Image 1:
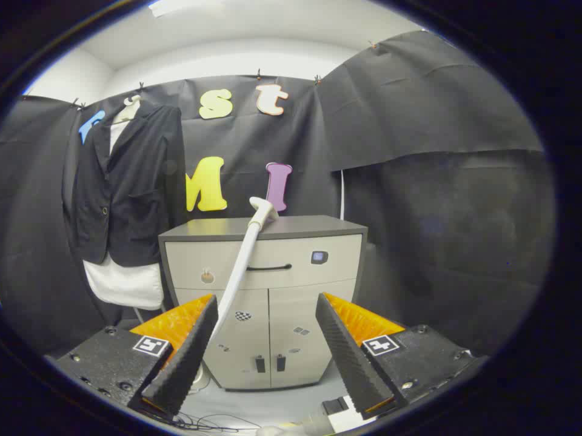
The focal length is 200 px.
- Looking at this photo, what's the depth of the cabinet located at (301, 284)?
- about 48.9cm
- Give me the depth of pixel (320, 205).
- about 111.2cm
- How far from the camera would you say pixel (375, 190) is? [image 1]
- about 84.0cm
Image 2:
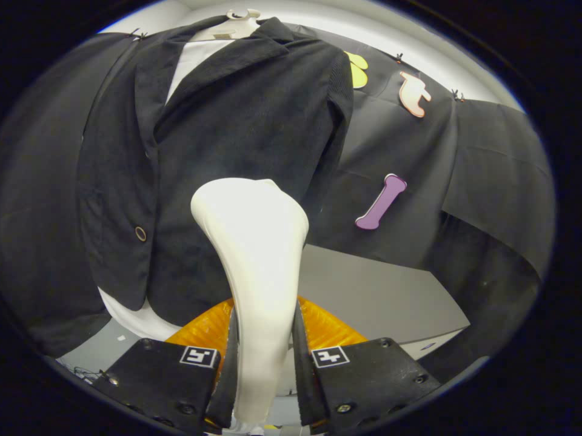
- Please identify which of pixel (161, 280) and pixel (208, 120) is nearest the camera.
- pixel (208, 120)
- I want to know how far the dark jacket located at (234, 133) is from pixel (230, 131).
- about 0.6cm
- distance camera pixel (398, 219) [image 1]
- about 72.7cm
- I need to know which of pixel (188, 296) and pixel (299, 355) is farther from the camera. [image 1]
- pixel (299, 355)
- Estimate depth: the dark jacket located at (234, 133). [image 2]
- about 18.5cm
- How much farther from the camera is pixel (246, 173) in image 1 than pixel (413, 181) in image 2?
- 28.4cm
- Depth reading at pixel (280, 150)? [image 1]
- about 102.6cm
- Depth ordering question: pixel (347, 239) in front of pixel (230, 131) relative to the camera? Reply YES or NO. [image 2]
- NO
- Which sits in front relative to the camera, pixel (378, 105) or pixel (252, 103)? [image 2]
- pixel (252, 103)
